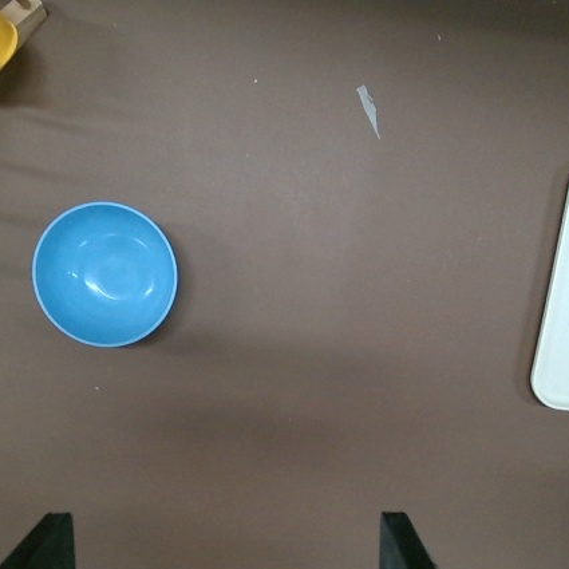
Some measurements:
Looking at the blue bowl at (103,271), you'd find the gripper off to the right in this shot.
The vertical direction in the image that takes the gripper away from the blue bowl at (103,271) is down.
